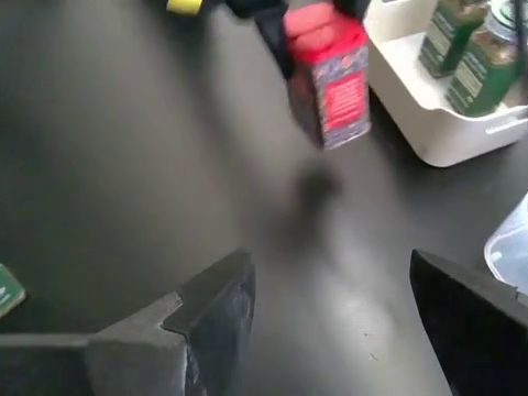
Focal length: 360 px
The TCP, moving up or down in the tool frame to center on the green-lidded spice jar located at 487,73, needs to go 5.0 cm up.
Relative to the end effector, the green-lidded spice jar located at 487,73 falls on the right.
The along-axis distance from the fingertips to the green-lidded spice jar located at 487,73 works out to 24.4 cm.
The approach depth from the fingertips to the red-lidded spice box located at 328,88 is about 15.3 cm.
